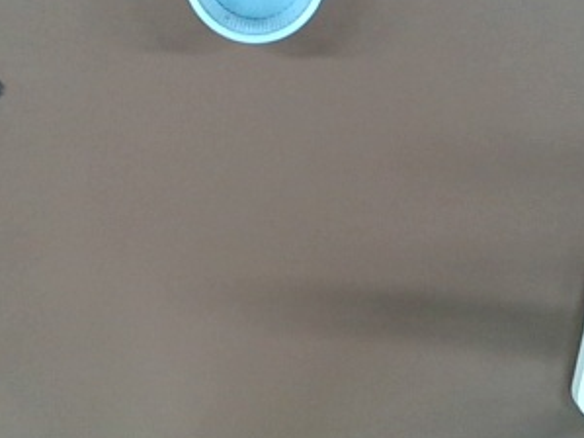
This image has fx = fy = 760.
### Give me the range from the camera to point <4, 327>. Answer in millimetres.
Estimated at 646mm.

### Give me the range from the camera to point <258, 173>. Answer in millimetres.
Estimated at 606mm.

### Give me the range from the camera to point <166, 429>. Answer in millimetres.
Estimated at 688mm.

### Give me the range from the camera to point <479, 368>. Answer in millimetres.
Estimated at 678mm.

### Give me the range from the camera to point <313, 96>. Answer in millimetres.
Estimated at 587mm.

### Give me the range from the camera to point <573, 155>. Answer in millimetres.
Estimated at 613mm.

